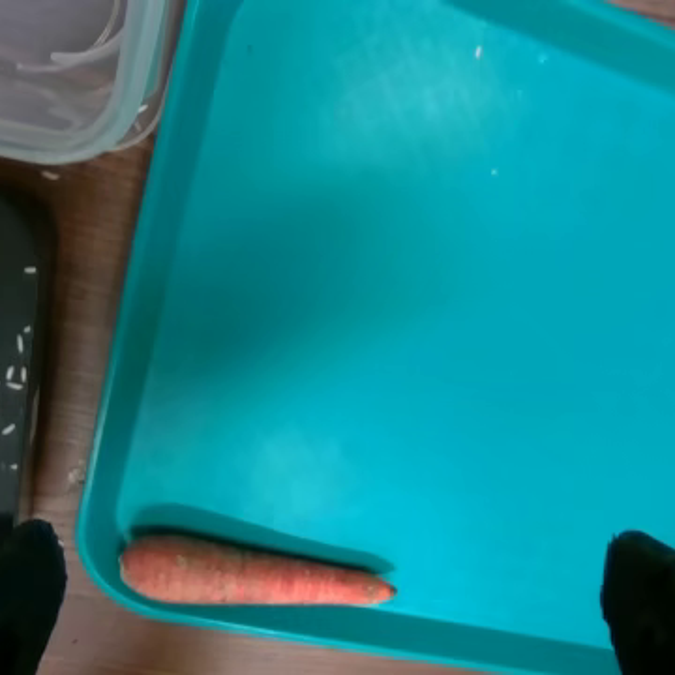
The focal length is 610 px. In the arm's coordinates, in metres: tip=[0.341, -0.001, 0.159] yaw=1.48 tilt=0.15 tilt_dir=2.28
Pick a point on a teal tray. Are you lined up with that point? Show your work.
Teal tray: pixel (527, 321)
Spot straight below the gripper: (292, 284)
Error right in the picture ≈ 0.101 m
Error up in the picture ≈ -0.019 m
Picture right, in the arm's axes = (cos(yaw), sin(yaw)) = (cos(1.48), sin(1.48)) = (0.091, 0.996)
Picture up, in the arm's axes = (-sin(yaw), cos(yaw)) = (-0.996, 0.091)
Move = error right × picture right + error up × picture up = 0.101 × (0.091, 0.996) + (-0.019) × (-0.996, 0.091) = (0.028, 0.099) m
Goal = tip + move = (0.341, -0.001) + (0.028, 0.099) = (0.369, 0.098) m
Distance to move = √(0.028² + 0.099²) = 0.103 m
Lined up (within 0.02 m)? 0.103 ≥ 0.02, so no
